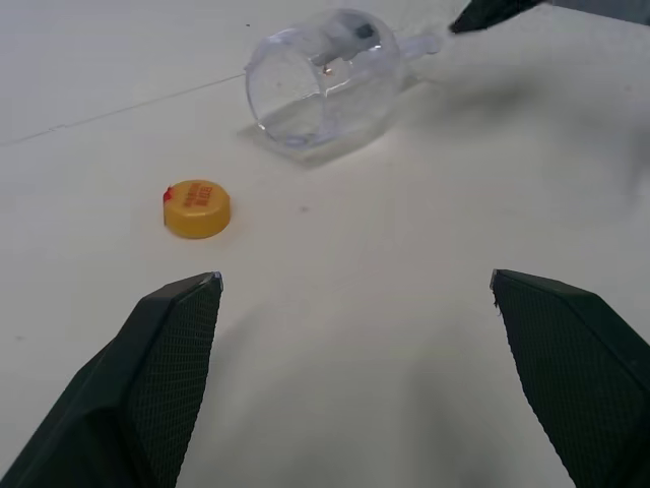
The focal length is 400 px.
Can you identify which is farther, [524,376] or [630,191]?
[630,191]

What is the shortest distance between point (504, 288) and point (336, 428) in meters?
0.065

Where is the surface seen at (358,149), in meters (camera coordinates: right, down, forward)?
(0.020, -0.058, 0.239)

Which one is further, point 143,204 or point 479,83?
point 479,83

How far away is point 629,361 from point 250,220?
15.6cm

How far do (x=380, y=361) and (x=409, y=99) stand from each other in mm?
219

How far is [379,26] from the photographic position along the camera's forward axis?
23.8cm

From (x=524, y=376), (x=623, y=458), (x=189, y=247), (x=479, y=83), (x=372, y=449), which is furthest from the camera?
(x=479, y=83)

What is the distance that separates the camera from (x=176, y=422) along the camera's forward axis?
72 millimetres

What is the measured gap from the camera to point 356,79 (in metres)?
0.231

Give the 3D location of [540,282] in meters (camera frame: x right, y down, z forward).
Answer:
(0.047, 0.008, 0.087)

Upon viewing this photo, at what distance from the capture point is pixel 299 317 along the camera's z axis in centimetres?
15.0

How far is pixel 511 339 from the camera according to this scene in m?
0.093

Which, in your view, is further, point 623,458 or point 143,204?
point 143,204

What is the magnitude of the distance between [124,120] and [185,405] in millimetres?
219

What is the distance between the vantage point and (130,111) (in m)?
0.251

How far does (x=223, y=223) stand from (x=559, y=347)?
0.465 feet

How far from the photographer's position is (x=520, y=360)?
0.290 feet

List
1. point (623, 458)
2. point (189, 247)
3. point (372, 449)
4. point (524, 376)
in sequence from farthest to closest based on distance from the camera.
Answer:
point (189, 247) > point (372, 449) > point (524, 376) > point (623, 458)

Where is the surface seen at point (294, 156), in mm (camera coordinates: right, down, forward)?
(-17, -52, 228)

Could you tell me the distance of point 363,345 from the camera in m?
0.143

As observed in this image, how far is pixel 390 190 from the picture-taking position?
214mm

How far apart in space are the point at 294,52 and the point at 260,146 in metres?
0.054
